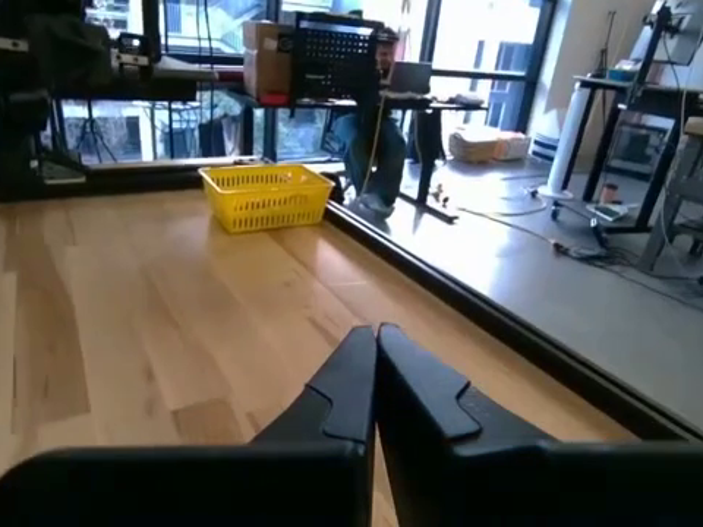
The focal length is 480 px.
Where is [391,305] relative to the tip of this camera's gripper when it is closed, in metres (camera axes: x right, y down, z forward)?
(0.032, 0.022, 0.351)

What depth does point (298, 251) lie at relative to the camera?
55.4 cm

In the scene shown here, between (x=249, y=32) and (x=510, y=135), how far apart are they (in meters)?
3.503

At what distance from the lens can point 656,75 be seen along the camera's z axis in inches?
112.65

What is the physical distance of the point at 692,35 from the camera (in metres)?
2.667

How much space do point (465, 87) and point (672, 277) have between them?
111.39 inches

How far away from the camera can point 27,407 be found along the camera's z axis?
29.3cm

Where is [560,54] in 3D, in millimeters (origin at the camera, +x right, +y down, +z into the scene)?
(2221, -2228, 5125)

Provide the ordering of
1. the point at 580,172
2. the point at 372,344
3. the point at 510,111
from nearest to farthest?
the point at 372,344 → the point at 580,172 → the point at 510,111

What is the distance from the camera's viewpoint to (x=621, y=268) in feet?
9.427

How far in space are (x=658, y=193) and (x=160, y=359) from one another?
3.515 meters

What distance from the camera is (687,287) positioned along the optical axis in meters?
2.700

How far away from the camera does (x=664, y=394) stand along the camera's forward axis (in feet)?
5.896

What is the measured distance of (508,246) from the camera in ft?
9.907

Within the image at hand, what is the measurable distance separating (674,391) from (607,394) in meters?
1.839

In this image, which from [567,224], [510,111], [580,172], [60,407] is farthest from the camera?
[510,111]

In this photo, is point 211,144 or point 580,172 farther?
point 580,172

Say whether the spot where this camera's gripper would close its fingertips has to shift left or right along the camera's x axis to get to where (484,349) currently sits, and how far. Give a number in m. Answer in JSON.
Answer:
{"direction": "right", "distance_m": 0.106}

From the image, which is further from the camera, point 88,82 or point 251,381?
point 88,82

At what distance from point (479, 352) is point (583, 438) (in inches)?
4.08

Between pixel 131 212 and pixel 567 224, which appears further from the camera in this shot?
pixel 567 224

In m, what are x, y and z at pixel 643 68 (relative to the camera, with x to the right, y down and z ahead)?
(1.668, -1.119, 2.760)

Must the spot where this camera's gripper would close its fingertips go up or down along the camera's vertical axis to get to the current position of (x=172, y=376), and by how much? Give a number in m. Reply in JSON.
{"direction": "down", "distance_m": 0.062}

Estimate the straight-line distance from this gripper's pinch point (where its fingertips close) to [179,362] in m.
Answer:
0.281

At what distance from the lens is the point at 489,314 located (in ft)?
1.423

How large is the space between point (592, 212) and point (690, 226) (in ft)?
1.938

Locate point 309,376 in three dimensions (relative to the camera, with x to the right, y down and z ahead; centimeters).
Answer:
(-3.1, 8.4, 35.2)
